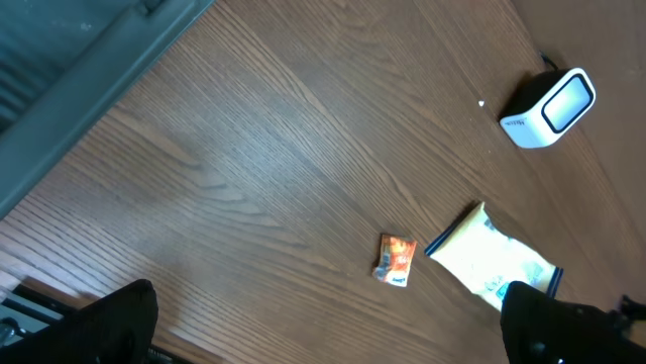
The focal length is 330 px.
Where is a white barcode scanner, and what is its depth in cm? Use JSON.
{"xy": [552, 100], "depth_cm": 52.8}
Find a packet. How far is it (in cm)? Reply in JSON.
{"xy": [490, 261], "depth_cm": 58.8}
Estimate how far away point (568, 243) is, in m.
0.719
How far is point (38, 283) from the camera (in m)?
0.337
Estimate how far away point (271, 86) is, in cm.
41.0
